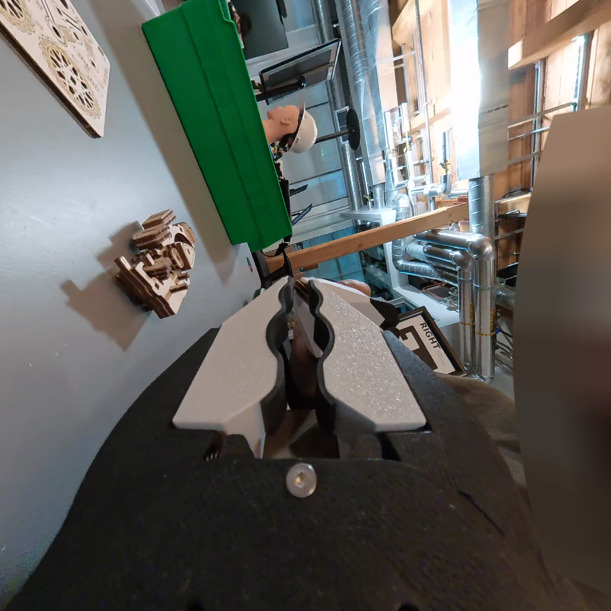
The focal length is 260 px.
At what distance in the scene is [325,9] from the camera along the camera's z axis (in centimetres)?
490.8

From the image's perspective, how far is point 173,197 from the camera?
9.39 inches

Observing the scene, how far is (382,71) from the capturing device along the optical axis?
12.625 feet

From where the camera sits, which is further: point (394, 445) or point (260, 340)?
point (260, 340)

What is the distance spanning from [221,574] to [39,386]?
0.085 meters

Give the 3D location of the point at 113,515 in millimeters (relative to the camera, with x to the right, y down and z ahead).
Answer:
(-36, 40, 48)

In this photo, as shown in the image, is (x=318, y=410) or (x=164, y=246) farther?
(x=164, y=246)

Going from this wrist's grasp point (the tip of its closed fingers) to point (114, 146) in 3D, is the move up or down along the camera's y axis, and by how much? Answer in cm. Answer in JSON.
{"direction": "up", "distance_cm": 8.7}

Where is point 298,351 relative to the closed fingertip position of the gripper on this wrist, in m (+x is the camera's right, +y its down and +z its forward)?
(-0.009, 0.072, 0.171)

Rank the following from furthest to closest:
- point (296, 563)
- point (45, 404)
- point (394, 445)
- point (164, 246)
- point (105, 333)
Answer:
point (164, 246) > point (105, 333) > point (45, 404) > point (394, 445) > point (296, 563)

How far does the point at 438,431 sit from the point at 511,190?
12.642 feet

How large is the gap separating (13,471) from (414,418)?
0.355 feet

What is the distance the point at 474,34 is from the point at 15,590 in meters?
3.169

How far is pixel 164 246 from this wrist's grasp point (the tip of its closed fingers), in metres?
0.087

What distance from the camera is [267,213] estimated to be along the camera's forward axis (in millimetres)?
397

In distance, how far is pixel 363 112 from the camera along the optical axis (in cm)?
446.8

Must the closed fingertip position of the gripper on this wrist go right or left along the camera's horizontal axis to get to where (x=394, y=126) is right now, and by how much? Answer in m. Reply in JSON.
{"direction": "right", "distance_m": 1.437}

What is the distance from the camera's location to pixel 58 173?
0.374 ft

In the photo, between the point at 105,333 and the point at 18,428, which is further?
the point at 105,333

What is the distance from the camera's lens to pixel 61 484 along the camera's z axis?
0.080 metres

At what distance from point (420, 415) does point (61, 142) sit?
0.615ft

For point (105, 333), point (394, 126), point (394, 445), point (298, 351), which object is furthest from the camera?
point (394, 126)

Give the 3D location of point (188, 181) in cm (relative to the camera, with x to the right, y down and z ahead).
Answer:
(-13.6, -14.4, 29.8)

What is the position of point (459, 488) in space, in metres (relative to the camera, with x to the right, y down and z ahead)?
(0.031, 0.037, 0.052)

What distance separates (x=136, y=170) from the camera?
0.184 meters

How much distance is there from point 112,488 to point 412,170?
16.081ft

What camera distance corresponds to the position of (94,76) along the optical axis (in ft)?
0.529
